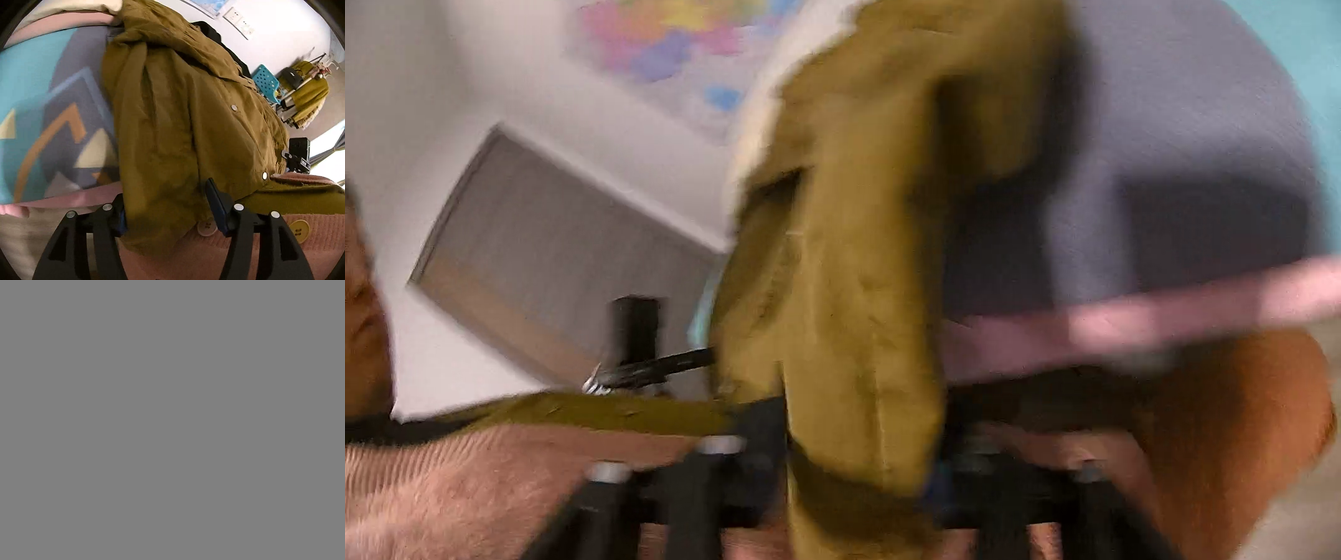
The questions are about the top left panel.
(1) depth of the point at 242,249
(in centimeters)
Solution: 4.5 cm
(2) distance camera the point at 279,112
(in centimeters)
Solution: 109.2 cm
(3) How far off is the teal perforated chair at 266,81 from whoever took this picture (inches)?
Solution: 29.4 in
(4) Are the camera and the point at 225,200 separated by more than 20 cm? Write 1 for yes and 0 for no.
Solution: 0
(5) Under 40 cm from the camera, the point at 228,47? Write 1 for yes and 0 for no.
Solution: 0
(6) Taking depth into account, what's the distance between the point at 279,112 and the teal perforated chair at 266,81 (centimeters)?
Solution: 59.6 cm
